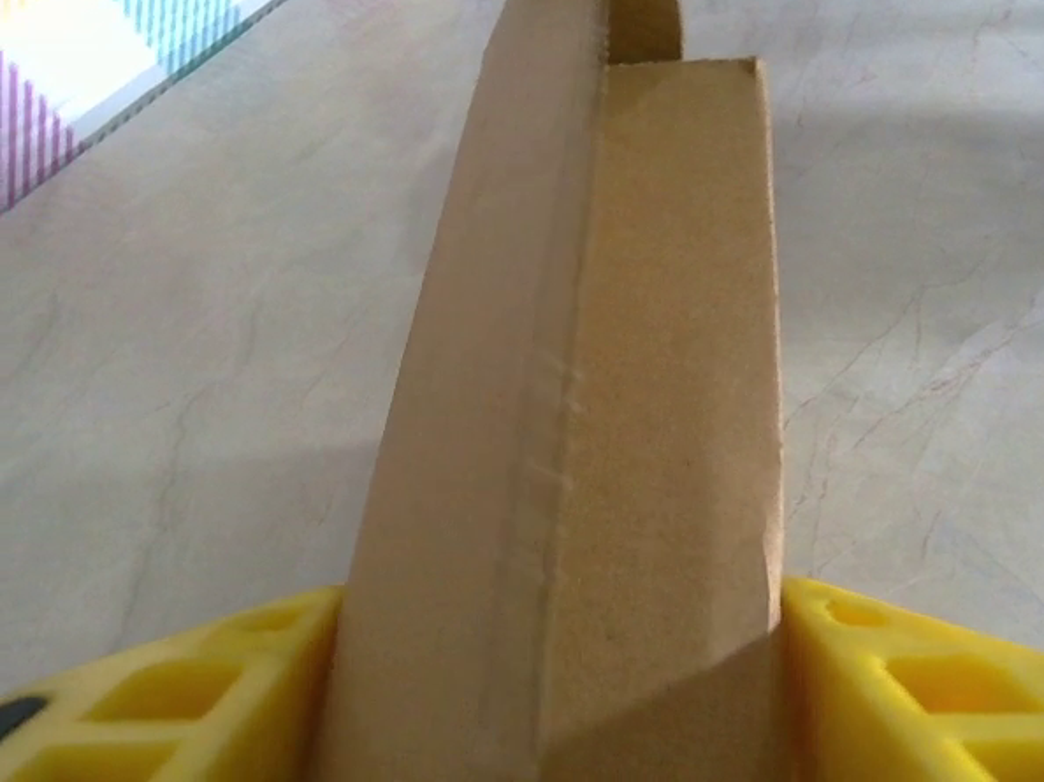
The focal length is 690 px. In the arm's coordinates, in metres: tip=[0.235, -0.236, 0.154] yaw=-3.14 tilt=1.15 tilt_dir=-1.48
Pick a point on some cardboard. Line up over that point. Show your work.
Cardboard: pixel (610, 508)
Where the gripper would land: (558, 623)
Gap right in the image ≈ 0.010 m
Gap up in the image ≈ 0.009 m
Image right, in the arm's axes = (cos(yaw), sin(yaw)) = (cos(-3.14), sin(-3.14)) = (-1.000, -0.002)
Image up, in the arm's axes = (-sin(yaw), cos(yaw)) = (0.002, -1.000)
Move = gap right × image right + gap up × image up = 0.010 × (-1.000, -0.002) + 0.009 × (0.002, -1.000) = (-0.010, -0.009) m
Target = tip + move = (0.235, -0.236) + (-0.010, -0.009) = (0.225, -0.245) m
Distance to move = √((-0.010)² + (-0.009)²) = 0.013 m
Lined up before moving (within 0.02 m)? 0.013 < 0.02, so yes
